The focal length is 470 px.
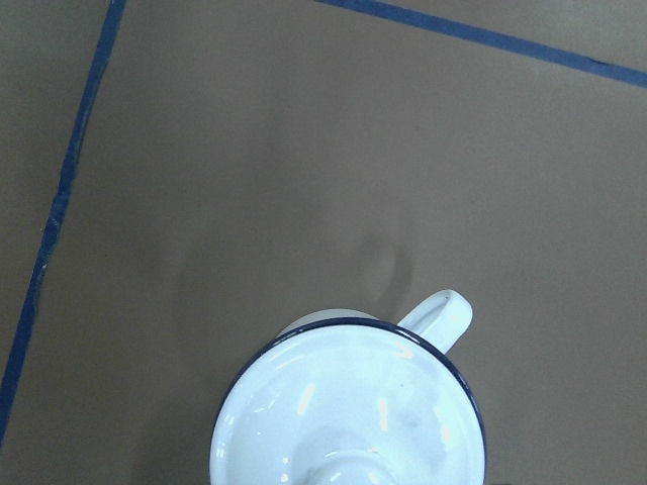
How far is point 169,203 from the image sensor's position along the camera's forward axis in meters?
0.286

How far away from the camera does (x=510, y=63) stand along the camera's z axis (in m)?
0.289

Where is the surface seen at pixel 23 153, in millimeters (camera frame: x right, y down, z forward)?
(-182, -56, 284)

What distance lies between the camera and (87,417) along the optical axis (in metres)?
0.284

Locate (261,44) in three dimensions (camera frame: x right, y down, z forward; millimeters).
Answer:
(-38, -122, 287)

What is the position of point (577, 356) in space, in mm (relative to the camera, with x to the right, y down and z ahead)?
(155, 68, 285)

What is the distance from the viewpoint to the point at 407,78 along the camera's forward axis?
0.287 metres

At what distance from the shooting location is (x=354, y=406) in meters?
0.168

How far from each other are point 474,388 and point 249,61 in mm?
243

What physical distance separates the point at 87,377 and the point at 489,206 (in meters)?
0.266

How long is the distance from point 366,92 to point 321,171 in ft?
0.182

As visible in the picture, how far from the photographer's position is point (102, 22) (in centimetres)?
28.7

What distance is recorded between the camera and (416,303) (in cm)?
28.6

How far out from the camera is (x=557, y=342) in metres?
0.286

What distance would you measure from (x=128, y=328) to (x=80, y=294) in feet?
0.118

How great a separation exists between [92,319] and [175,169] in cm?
10.4

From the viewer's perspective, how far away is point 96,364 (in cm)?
28.5

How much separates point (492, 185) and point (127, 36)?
0.791 feet
